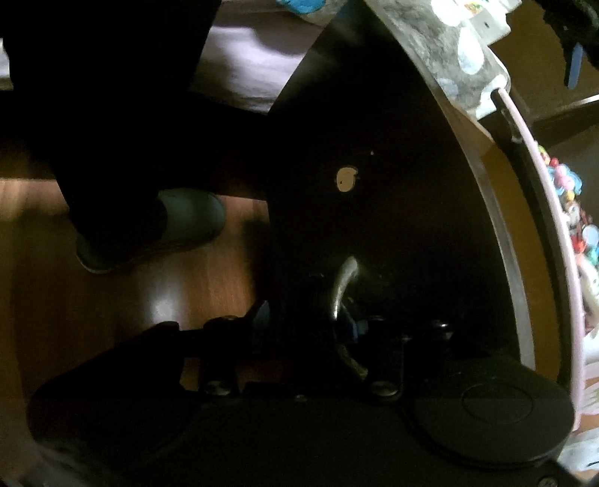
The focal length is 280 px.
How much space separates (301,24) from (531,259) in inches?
14.66

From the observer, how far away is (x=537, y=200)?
0.798ft

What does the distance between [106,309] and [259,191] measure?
333 millimetres

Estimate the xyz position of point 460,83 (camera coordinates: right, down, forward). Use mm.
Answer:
(248, -252, 332)

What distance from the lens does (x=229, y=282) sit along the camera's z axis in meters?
0.45

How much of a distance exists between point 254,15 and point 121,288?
0.39 m

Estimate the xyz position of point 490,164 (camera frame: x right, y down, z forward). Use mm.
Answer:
(253, -107, 302)

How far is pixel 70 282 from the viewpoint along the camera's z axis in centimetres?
30.6

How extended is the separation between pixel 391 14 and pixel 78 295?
55.7 centimetres

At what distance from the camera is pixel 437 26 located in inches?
9.61

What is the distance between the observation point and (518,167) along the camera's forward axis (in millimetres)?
263

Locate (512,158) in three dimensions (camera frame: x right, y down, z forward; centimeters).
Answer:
(26.9, -11.0, 26.9)

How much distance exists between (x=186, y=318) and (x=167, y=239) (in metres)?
0.12

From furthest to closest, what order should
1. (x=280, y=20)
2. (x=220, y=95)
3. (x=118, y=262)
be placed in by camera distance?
(x=118, y=262) > (x=220, y=95) > (x=280, y=20)

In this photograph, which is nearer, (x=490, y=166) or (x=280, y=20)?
(x=280, y=20)

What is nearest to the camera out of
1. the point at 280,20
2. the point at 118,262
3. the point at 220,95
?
the point at 280,20

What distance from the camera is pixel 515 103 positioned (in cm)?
37.1

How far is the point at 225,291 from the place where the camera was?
444 mm

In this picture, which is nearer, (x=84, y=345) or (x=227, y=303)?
(x=84, y=345)

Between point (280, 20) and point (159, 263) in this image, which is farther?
point (159, 263)

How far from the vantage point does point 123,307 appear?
1.123 ft

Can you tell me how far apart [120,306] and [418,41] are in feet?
1.80

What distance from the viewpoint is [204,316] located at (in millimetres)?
411
